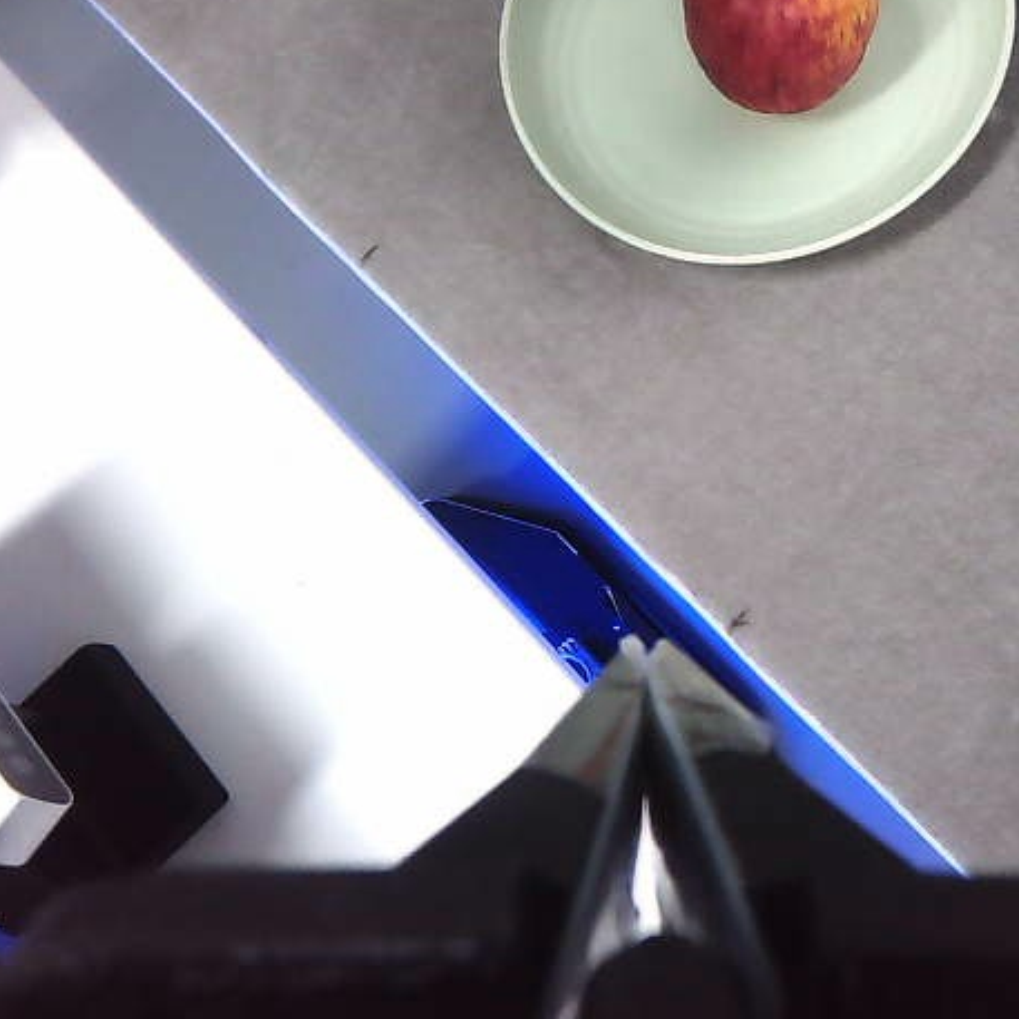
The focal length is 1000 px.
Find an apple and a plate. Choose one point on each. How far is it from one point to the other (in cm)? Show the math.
Apple: pixel (781, 23), depth: about 34.8 cm
Plate: pixel (632, 137), depth: about 42.1 cm
Gap across the image: about 5.5 cm
Depth gap = 42.1 - 34.8 = 7.3 cm
Straight-line distance = sqrt(gap across the image^2 + depth gap^2) = sqrt(5.5^2 + 7.3^2) = 9.1 cm
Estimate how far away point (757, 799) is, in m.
0.091
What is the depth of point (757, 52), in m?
0.357
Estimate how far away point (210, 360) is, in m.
0.427
